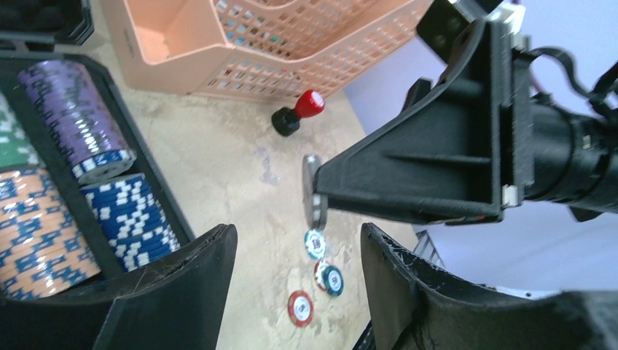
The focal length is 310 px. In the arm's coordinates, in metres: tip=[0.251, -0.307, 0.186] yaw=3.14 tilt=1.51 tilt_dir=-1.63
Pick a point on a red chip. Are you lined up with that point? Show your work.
Red chip: at (299, 302)
Where the gripper would land if it went straight down: (143, 303)
Offset right in the picture ≈ 0.169 m
Offset up in the picture ≈ 0.036 m
Picture right, in the arm's axes = (cos(yaw), sin(yaw)) = (cos(3.14), sin(3.14)) = (-1.000, 0.002)
Picture up, in the arm's axes = (-sin(yaw), cos(yaw)) = (-0.002, -1.000)
Move = offset right × picture right + offset up × picture up = 0.169 × (-1.000, 0.002) + 0.036 × (-0.002, -1.000) = (-0.169, -0.036) m
New position = tip + move = (0.251, -0.307) + (-0.169, -0.036) = (0.082, -0.343) m
Distance to move = √((-0.169)² + (-0.036)²) = 0.173 m
Lined up (within 0.02 m)? 0.173 ≥ 0.02, so no
